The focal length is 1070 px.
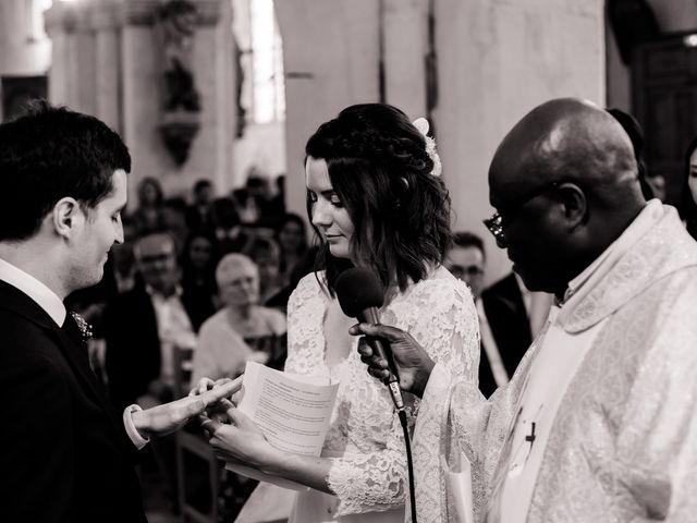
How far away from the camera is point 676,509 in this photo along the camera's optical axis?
4.92ft

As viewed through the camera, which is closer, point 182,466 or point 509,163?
point 509,163

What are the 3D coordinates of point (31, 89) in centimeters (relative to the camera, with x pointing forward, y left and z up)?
(2031, 600, 324)

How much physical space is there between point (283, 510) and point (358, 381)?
2.31 ft

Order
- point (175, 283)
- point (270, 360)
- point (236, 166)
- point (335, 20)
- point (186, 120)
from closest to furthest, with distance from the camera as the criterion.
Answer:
1. point (270, 360)
2. point (335, 20)
3. point (175, 283)
4. point (186, 120)
5. point (236, 166)

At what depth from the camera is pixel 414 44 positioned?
17.8 feet

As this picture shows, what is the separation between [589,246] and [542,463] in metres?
0.35

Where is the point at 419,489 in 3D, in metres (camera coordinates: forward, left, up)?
(2.45, -0.16, -0.52)

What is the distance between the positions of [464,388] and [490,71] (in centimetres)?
295

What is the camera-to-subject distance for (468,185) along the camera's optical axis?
17.0ft

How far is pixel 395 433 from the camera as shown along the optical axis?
2.70 meters

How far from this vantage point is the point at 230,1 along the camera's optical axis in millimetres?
15750

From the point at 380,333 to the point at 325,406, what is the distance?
41 cm

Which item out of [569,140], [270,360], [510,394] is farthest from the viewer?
[270,360]

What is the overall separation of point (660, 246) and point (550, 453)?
363mm

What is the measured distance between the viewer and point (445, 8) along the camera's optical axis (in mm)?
5273

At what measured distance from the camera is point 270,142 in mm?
21531

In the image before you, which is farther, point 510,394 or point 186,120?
point 186,120

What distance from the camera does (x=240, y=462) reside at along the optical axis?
8.70 feet

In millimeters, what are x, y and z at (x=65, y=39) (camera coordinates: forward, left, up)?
(16078, 4228, 3316)

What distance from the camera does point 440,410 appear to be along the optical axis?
2.34 metres

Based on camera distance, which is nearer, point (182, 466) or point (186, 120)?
point (182, 466)

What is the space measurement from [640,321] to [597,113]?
0.33 meters
